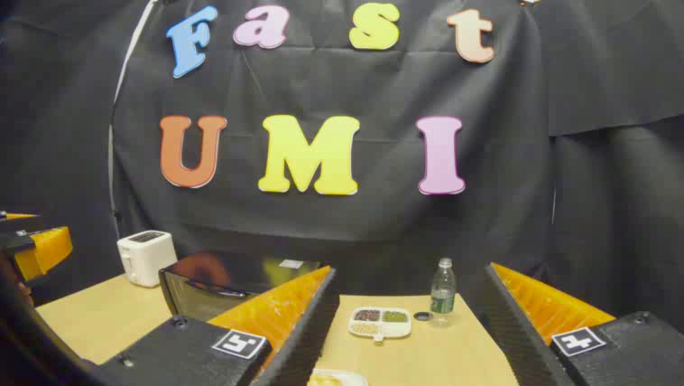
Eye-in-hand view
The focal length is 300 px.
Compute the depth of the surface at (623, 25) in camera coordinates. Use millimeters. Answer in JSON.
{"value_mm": 394}

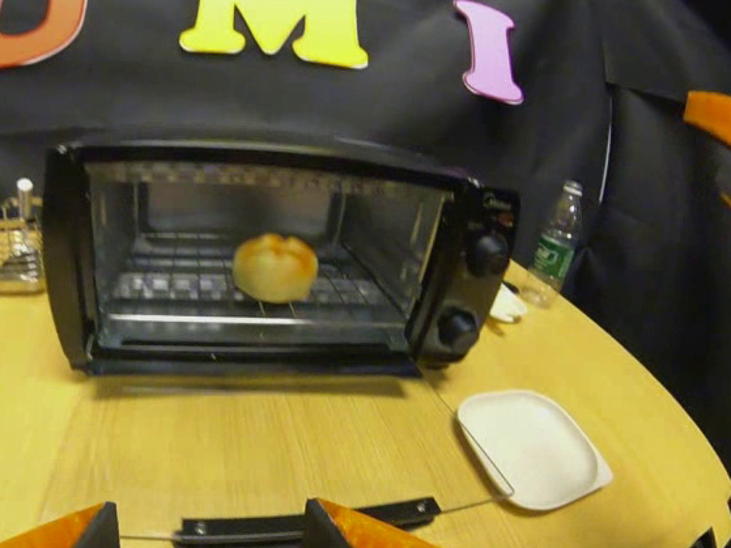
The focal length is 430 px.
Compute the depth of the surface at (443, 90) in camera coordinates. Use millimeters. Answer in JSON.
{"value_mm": 743}

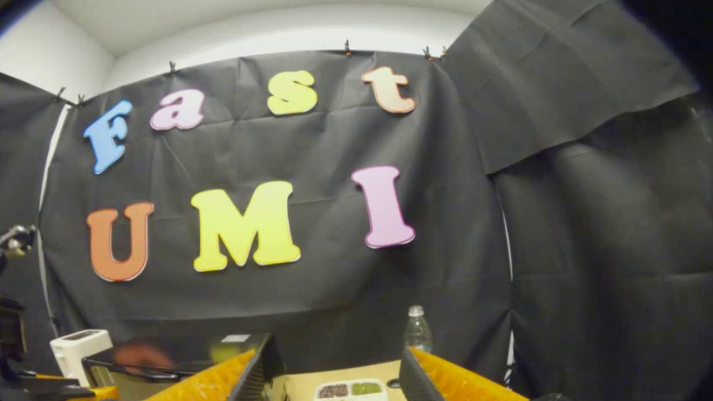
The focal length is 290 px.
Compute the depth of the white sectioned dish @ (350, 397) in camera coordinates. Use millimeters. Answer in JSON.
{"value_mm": 468}

